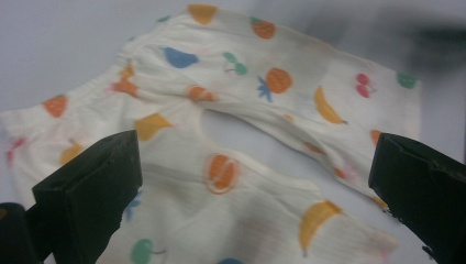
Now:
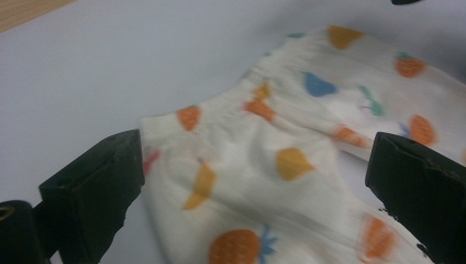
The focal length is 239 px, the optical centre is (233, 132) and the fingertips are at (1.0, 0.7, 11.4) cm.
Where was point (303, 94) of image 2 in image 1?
[166, 67]
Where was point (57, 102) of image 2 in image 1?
out of view
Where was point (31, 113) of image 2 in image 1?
out of view
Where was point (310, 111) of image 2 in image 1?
[168, 80]
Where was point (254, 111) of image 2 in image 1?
[120, 90]
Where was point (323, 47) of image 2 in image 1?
[188, 25]
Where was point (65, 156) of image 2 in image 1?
out of view
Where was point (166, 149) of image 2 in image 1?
[35, 137]
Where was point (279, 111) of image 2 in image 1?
[140, 85]
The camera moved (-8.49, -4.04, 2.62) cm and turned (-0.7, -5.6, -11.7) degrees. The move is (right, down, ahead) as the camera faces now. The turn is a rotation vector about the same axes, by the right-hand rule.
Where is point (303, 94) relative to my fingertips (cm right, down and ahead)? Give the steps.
Match in image 1: (166, 67)
Lens distortion: small
Corrected for the turn = (166, 67) rotated by (0.7, 5.6, 11.7) degrees = (205, 55)
Parallax in x = 205 - 303 = -98 px
Pixels from centre = 205 - 233 = -28 px
Depth = (focal length * move right - pixels from centre * move ahead) / parallax = (239 * (-8.49) - (-28) * 2.62) / (-98) = (-2029.11 - (-73.36)) / (-98) = -1955.75 / (-98) = 20.0 cm
Right of the camera = (x - centre x) * depth / focal length = (303 - 233) * 20.0 / 239 = 5.9 cm
Down from the camera = (y - centre y) * depth / focal length = (94 - 132) * 20.0 / 239 = -3.2 cm
Offset = (right, down, depth) - fingertips = (5.9, -3.2, 20.0) - (1.0, 0.7, 11.4) = (4.9, -3.9, 8.6) cm
Would the fingertips close on that exact spot? no
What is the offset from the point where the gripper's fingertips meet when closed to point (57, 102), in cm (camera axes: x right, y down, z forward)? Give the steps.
Match in image 1: out of view, so can't triangulate
Depth by eye ≈ 18.4 cm
Right of the camera = (x - centre x) * depth / focal length = (57 - 233) * 18.4 / 239 = -13.5 cm
Down from the camera = (y - centre y) * depth / focal length = (102 - 132) * 18.4 / 239 = -2.3 cm
Offset = (right, down, depth) - fingertips = (-13.5, -2.3, 18.4) - (1.0, 0.7, 11.4) = (-14.5, -3.0, 7.0) cm
Would the fingertips close on that exact spot? no
